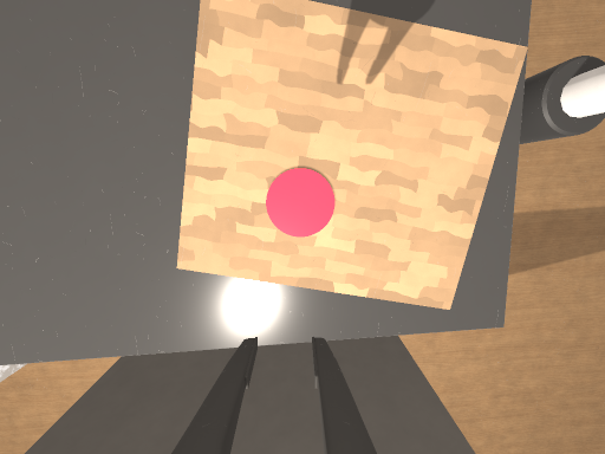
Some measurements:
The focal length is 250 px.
How far from the spot at x=175, y=80 is the coaster at pixel x=300, y=202 (mm)? Format: JSON

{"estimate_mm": 213}

Find the depth of the coaster at pixel x=300, y=202. I need it in mm. Format: JSON

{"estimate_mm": 334}

What is the depth value of the spot at x=337, y=11 (mm)? Format: JSON

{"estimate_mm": 298}

